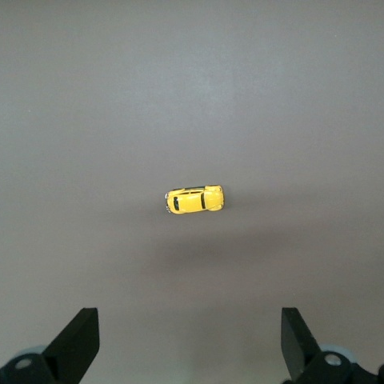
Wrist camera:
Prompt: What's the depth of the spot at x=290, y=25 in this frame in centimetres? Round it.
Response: about 53 cm

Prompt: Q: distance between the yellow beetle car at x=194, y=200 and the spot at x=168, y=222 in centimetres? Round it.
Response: about 8 cm

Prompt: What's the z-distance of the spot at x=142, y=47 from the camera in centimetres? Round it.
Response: about 56 cm

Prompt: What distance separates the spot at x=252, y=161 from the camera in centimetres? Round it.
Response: about 58 cm

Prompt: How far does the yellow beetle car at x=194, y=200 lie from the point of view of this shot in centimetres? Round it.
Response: about 57 cm

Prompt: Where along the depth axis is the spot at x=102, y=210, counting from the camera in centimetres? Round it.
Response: about 62 cm

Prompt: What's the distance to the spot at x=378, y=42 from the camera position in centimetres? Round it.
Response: about 52 cm

